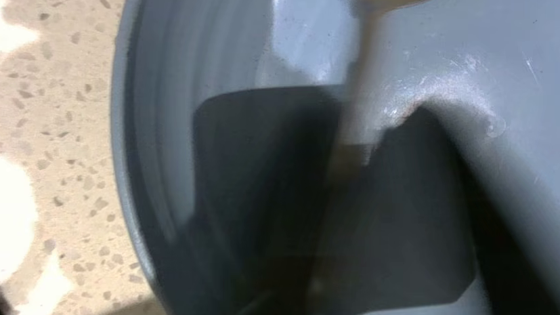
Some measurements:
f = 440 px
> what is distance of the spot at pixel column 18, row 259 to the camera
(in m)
0.138
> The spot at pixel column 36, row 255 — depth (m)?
0.137
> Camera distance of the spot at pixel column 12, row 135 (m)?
0.127
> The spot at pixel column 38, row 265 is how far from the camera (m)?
0.138
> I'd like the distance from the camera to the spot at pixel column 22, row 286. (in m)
0.140
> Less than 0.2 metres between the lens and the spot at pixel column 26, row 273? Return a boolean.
true
